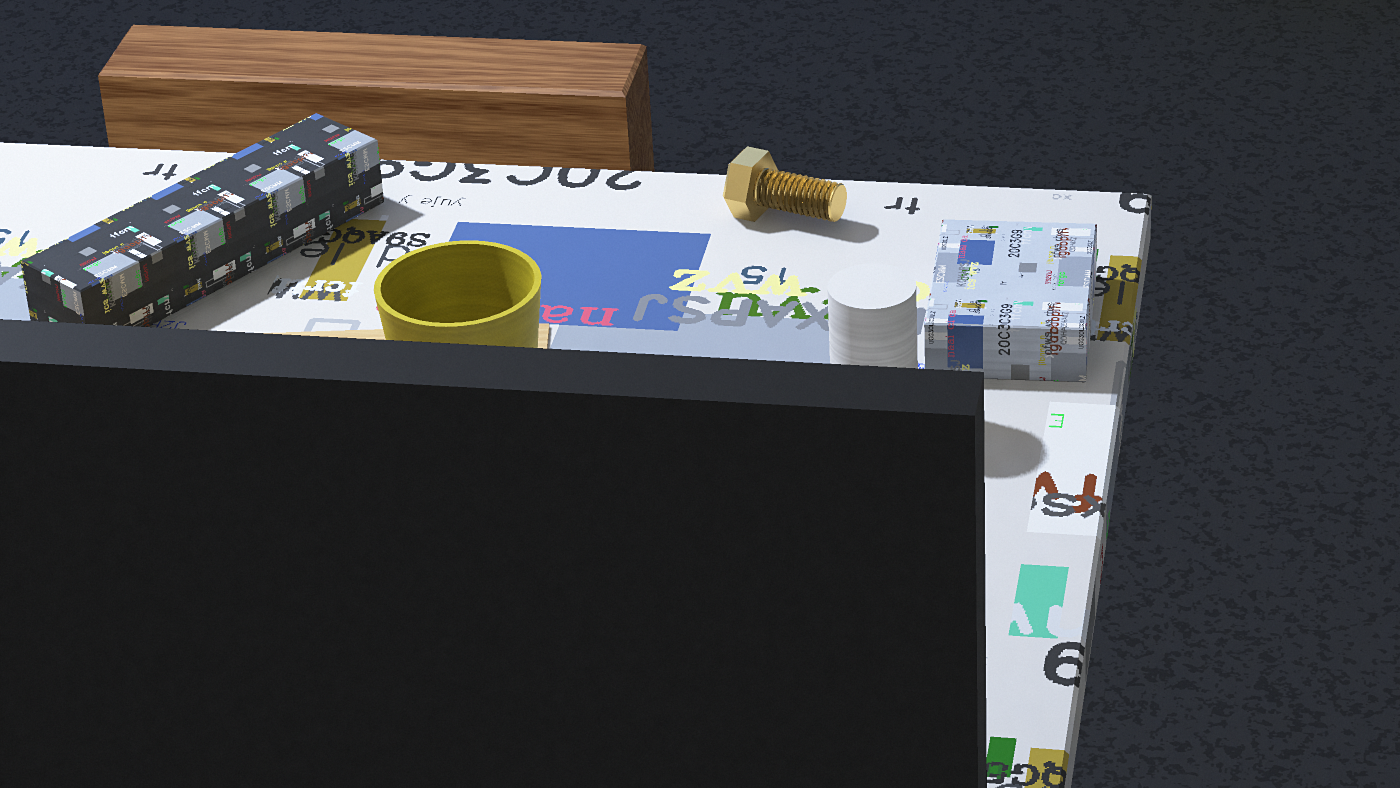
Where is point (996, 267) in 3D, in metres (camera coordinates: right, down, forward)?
(0.139, -0.059, 1.684)

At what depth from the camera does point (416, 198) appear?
1827 millimetres

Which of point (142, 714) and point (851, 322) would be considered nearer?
point (142, 714)

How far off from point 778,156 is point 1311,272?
0.559 metres

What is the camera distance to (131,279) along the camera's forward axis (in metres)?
1.709

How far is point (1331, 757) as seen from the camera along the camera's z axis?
9.005 feet

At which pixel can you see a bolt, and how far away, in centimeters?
(778, 190), 177.6 centimeters

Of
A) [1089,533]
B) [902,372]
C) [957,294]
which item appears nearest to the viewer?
[902,372]

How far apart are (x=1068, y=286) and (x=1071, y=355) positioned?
0.130 feet

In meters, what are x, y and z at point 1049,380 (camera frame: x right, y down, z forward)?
(0.160, -0.006, 1.653)

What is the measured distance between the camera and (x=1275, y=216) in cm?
343.9

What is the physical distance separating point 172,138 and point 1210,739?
3.732ft

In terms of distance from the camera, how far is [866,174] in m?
3.547

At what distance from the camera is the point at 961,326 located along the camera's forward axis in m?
1.644

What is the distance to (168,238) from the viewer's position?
67.95 inches

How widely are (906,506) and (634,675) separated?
0.093 metres

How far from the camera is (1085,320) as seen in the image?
1.641m
